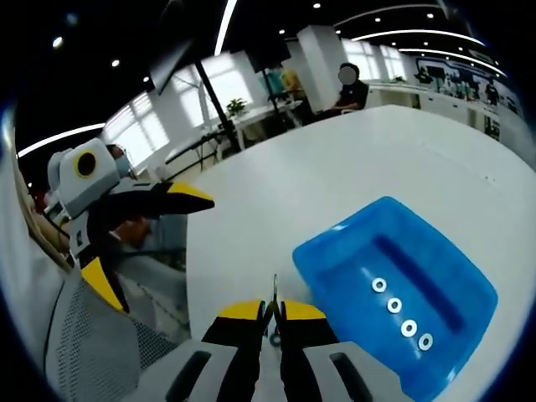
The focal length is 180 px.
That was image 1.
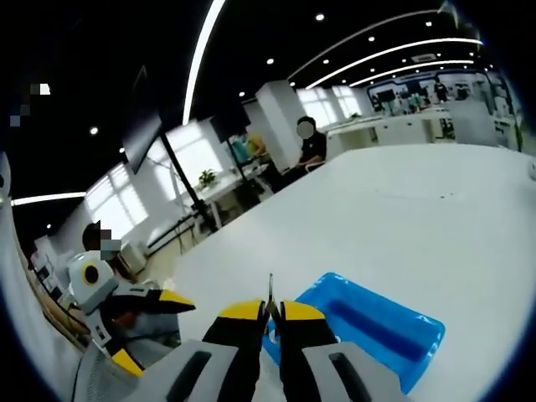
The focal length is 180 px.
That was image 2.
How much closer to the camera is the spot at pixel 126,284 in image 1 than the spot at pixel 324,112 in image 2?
4346 millimeters
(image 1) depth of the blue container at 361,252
about 175 millimeters
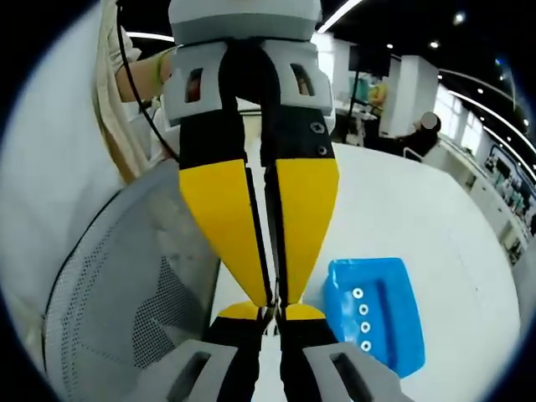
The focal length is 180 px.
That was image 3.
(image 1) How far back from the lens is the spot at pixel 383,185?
about 250 millimeters
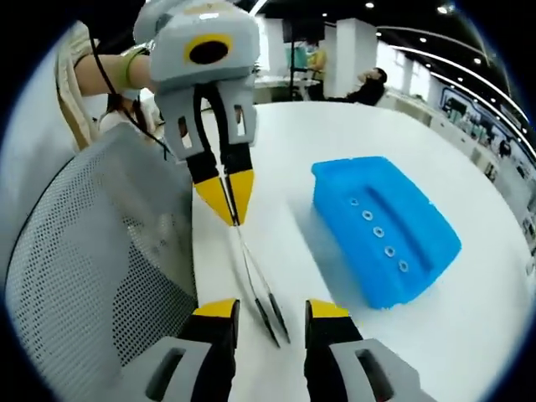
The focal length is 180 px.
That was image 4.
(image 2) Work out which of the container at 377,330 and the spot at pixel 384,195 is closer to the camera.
the container at 377,330
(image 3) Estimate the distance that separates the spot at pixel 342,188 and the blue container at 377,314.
about 306 millimeters
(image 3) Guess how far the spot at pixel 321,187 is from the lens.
about 65 millimeters
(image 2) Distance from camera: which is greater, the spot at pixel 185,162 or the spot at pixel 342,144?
the spot at pixel 185,162
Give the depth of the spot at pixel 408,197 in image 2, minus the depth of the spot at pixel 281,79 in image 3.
277 millimeters
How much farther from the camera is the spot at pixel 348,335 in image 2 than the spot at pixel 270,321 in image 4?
31 millimeters
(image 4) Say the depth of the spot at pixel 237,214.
about 149 millimeters
